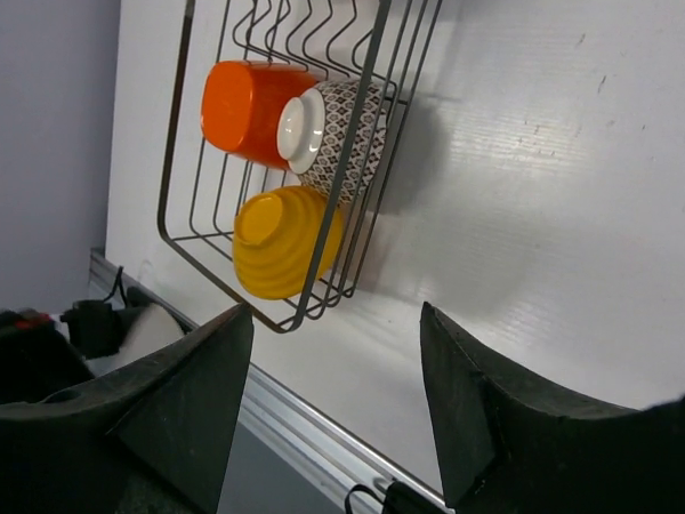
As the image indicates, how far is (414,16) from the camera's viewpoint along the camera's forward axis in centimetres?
40.4

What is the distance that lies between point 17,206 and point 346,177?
75.9cm

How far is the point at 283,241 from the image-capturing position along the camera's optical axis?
16.02 inches

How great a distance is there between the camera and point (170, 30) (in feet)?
2.302

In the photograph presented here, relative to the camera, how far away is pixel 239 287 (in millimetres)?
610

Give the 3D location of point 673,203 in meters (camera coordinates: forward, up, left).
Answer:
(0.287, 0.035, -0.216)

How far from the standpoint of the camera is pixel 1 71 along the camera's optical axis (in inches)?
30.21

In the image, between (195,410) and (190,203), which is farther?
(190,203)

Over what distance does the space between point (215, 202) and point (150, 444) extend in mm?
586

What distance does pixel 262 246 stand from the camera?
1.338ft

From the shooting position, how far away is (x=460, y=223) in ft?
1.275

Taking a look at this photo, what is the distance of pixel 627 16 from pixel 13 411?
0.383 metres

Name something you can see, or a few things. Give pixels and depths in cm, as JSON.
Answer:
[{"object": "red-orange bowl", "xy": [251, 107], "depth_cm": 41.5}]

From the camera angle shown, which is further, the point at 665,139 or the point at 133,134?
the point at 133,134

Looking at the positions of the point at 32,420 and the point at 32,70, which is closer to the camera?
the point at 32,420

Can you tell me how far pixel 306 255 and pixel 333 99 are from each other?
13.6 centimetres

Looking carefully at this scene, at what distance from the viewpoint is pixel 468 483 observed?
0.085 metres

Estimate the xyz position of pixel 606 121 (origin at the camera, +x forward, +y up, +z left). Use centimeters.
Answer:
(31.0, 9.5, -18.6)
